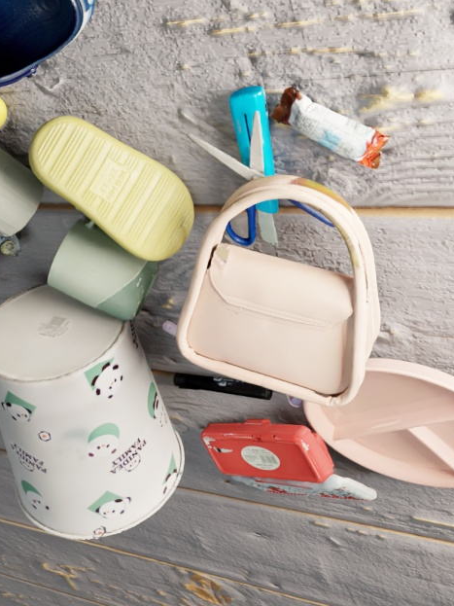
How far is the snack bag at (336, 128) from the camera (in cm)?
77.2
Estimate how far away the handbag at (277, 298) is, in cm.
86.8
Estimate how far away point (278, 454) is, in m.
1.109
